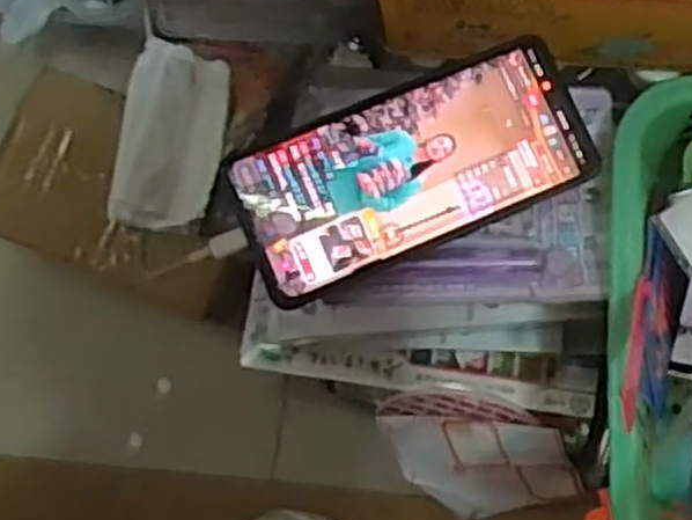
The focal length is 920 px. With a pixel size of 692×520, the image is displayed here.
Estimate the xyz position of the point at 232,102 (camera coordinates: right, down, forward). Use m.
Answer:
(-0.057, -0.080, 0.476)

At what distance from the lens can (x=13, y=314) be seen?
29.34 inches

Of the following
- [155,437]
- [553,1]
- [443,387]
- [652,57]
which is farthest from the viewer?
[155,437]

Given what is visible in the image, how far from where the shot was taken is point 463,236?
0.431 metres

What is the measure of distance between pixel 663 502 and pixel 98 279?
1.296ft

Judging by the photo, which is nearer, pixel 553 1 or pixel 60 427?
pixel 553 1

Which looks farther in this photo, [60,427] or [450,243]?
[60,427]

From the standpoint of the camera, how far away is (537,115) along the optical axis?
42.3 centimetres

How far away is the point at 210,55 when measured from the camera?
0.479 metres

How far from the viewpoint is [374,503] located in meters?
0.649

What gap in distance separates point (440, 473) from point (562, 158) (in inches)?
10.75

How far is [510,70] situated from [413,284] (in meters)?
0.112

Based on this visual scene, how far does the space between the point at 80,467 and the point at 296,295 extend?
1.060 feet

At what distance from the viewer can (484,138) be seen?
0.423 m

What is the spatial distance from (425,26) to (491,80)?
0.132 ft

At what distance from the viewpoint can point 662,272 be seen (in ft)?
1.384

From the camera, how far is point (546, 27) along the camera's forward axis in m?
0.418

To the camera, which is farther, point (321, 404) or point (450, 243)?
point (321, 404)

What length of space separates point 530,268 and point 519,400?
0.174m

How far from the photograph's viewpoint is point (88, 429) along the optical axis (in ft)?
2.277

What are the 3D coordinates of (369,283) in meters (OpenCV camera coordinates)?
(0.012, 0.011, 0.427)

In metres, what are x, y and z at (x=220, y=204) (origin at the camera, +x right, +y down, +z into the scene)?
(-0.059, -0.027, 0.450)

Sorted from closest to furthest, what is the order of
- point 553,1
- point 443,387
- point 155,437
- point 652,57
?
point 553,1
point 652,57
point 443,387
point 155,437
